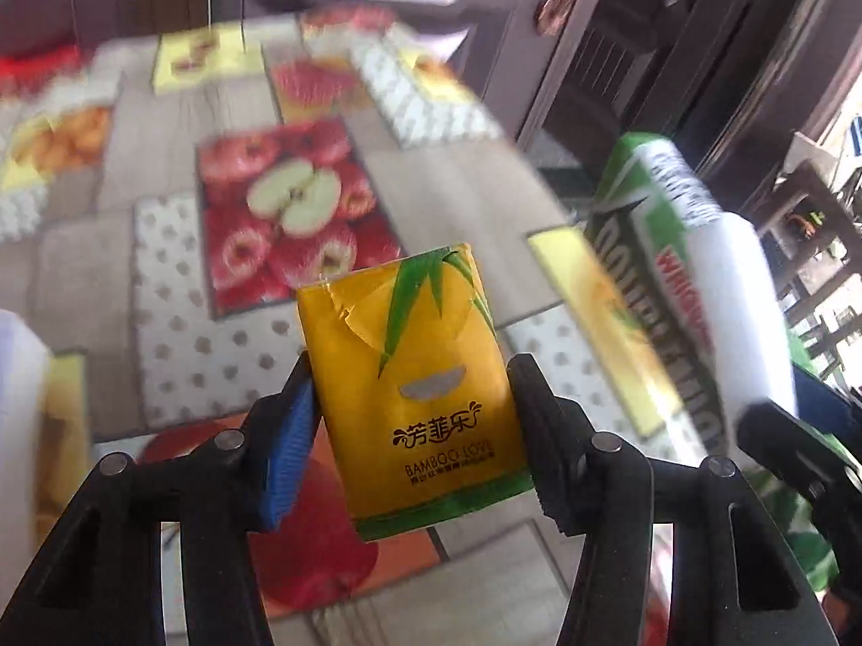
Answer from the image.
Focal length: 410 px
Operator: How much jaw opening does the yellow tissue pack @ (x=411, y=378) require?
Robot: About 0.048 meters.
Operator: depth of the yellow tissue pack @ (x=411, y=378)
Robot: About 0.101 meters.
